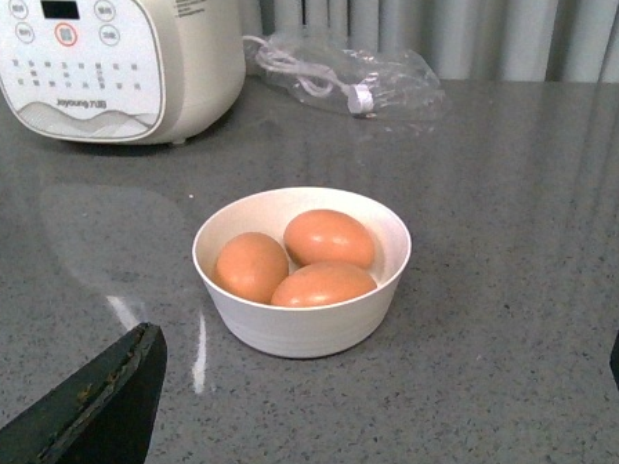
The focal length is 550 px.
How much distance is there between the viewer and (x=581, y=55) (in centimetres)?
69.1

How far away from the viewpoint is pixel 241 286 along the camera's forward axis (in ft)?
0.965

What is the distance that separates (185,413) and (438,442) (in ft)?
0.388

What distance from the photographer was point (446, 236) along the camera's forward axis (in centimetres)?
39.0

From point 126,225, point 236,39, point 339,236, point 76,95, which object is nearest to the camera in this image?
point 339,236

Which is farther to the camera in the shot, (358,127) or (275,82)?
(275,82)

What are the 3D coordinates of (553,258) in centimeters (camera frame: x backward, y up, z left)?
(-36.3, -1.8, -16.4)

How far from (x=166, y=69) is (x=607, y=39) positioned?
0.549m

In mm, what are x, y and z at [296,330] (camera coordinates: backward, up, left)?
(-268, -48, 6)

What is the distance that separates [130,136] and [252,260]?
0.247 metres

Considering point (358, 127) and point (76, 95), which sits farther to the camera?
point (358, 127)

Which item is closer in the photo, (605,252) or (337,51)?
(605,252)

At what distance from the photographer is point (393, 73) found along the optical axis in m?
0.577

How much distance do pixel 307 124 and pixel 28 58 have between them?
264 mm

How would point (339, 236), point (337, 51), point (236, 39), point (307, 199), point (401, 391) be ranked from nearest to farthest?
point (401, 391), point (339, 236), point (307, 199), point (236, 39), point (337, 51)

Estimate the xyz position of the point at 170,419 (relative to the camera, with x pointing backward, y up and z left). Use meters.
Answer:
(-0.263, -0.088, 0.065)

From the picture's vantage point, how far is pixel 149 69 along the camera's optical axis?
0.456 meters

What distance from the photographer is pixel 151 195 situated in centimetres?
45.4

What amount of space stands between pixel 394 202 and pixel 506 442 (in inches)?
8.93

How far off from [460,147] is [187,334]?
1.096ft

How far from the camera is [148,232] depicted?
0.406 m

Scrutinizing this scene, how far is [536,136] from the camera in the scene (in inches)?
21.47

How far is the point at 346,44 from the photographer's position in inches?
27.13
